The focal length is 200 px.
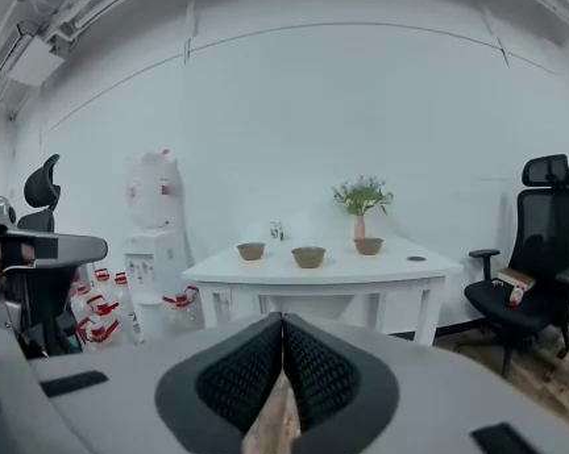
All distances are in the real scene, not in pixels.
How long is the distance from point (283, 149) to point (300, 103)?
0.30m

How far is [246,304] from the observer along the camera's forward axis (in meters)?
1.20

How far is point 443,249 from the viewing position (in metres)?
1.02

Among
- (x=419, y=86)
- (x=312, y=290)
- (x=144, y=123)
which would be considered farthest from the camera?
(x=144, y=123)

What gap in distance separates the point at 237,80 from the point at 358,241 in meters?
1.21

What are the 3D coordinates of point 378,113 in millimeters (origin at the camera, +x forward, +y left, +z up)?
(989, -547, 652)

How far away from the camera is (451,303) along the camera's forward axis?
1.04 metres

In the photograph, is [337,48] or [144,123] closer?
[337,48]

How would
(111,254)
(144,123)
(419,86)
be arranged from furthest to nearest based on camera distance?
1. (111,254)
2. (144,123)
3. (419,86)

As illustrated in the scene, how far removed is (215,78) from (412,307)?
1972mm

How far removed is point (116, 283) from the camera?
3.905 ft

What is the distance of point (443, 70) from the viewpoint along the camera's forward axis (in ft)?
2.84

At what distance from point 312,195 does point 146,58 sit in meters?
1.82

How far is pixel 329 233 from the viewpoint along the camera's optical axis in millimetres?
1126

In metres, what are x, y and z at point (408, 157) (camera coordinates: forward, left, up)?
(0.995, -0.716, 0.396)

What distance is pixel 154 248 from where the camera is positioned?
0.99m

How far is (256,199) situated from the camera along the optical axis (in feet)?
3.83

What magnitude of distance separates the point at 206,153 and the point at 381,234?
118.7 centimetres

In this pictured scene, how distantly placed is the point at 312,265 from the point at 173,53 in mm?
1836

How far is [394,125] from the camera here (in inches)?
38.73

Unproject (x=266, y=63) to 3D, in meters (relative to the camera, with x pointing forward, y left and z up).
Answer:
(1.043, 0.112, 1.042)

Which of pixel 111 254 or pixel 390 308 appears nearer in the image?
pixel 390 308

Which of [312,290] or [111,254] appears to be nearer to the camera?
[312,290]
